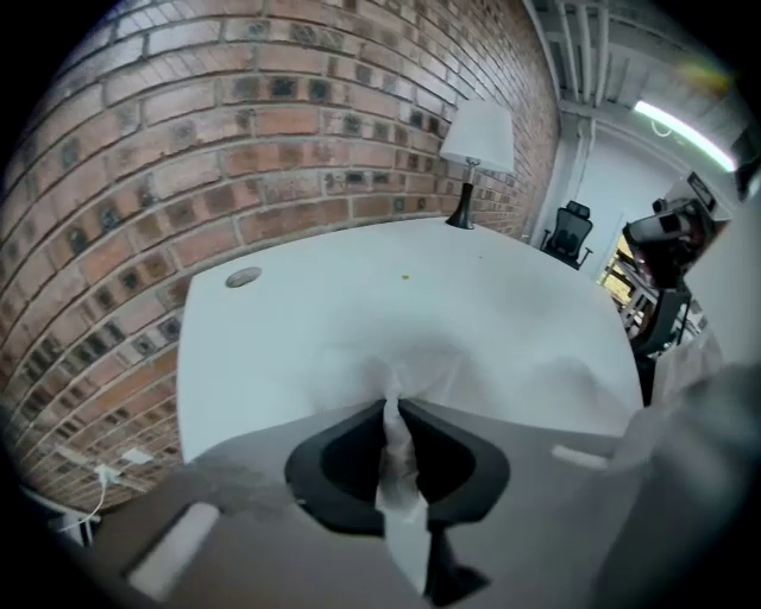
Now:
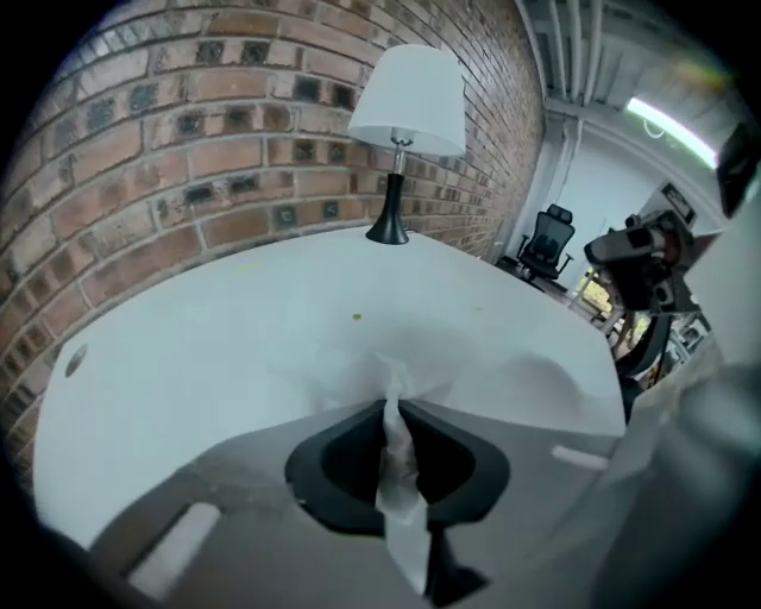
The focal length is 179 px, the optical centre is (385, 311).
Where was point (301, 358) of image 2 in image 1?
[469, 266]
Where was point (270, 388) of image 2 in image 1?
[465, 273]
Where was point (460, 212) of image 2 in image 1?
[494, 209]
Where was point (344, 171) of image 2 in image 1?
[431, 178]
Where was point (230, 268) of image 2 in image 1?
[377, 231]
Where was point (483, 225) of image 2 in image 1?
[510, 220]
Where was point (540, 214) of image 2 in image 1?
[560, 210]
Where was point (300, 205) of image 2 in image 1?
[407, 198]
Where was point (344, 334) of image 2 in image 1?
[479, 261]
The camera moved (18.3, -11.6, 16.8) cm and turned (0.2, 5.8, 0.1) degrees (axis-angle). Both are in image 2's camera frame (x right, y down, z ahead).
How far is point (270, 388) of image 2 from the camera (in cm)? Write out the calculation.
Match in image 1: (465, 273)
Lens distortion: too large to triangulate
Depth by eye ≈ 11.2 cm
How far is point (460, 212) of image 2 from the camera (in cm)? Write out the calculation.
Match in image 1: (494, 209)
Lens distortion: too large to triangulate
Depth by eye ≈ 78.3 cm
